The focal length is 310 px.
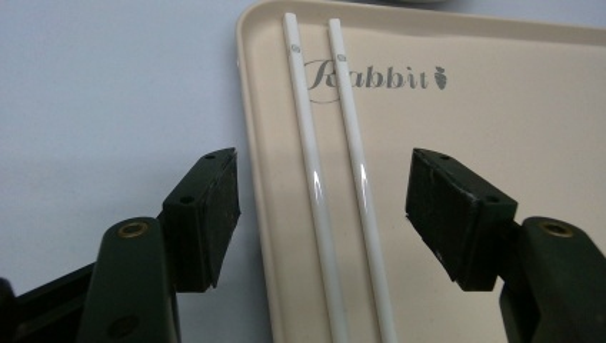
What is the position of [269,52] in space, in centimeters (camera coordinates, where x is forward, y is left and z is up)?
(17.1, 1.9, 6.6)

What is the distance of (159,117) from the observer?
14.1cm

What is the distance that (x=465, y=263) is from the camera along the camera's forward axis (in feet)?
0.26

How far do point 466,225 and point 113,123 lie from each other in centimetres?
14.0

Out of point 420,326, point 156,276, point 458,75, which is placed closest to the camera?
point 156,276

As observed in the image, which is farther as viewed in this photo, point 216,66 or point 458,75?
point 458,75

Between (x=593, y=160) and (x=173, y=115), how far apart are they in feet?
0.81

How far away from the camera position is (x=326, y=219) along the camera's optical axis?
13.3 cm

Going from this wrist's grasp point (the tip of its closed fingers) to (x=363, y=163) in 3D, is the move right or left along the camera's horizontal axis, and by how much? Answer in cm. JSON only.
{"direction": "right", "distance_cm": 2.0}

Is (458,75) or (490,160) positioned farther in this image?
(458,75)

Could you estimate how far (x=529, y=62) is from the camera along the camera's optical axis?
0.745ft

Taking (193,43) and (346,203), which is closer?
(346,203)

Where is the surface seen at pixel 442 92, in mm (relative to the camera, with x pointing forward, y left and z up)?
(189, -85, 49)

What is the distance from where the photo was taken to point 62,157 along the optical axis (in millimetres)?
122

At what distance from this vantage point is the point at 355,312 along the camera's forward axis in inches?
4.69

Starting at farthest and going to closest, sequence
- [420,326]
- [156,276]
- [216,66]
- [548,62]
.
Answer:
[548,62] > [216,66] > [420,326] > [156,276]

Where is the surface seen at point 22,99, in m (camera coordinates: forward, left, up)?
(0.130, 0.118, 0.030)

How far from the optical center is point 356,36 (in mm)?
194

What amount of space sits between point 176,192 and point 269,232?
53 mm

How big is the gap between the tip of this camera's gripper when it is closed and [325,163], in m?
0.04

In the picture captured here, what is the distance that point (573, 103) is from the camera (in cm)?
21.7

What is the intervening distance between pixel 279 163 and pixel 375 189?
0.05 metres

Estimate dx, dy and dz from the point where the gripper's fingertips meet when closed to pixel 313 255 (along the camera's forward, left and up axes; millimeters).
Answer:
(14, 6, -32)

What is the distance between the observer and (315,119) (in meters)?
0.16

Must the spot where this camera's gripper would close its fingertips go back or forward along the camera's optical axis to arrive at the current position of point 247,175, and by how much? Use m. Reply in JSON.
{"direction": "forward", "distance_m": 0.026}

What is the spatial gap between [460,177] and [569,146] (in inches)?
6.57

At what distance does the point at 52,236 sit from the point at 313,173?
0.10 meters
